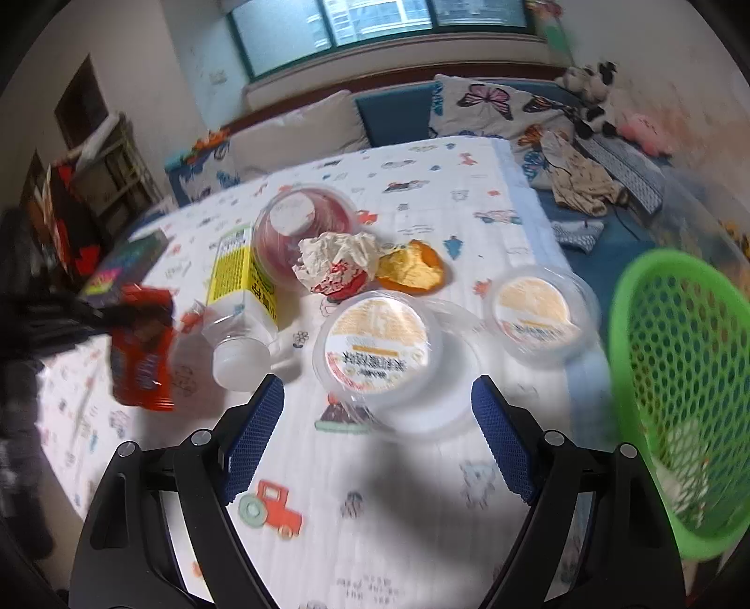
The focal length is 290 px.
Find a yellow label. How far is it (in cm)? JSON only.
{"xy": [233, 273], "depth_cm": 20.3}
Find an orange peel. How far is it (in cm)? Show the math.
Location: (413, 272)
Edges: (382, 286), (439, 257)
Span in pixels = √((439 - 382)² + (286 - 257)²) = 64 px
True span ≈ 4.7 cm
Distance from the camera = focal length · true span / span in pixels = 290 · 4.7 / 64 = 21.3 cm
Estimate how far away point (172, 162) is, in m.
1.248
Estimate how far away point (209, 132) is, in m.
1.210
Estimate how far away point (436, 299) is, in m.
0.210
